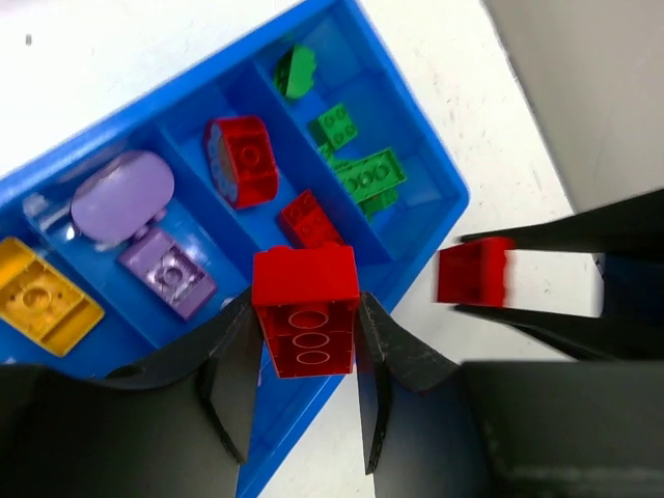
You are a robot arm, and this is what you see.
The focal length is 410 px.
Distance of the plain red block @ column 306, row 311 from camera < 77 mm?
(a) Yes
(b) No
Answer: b
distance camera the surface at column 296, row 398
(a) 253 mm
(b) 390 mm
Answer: a
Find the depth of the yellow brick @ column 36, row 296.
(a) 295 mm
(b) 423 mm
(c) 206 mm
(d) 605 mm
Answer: c
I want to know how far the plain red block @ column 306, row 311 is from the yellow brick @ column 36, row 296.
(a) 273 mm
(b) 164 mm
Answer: b
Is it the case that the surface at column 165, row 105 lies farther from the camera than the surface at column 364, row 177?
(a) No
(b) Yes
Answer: a
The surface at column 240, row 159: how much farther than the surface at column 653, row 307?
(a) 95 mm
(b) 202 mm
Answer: a
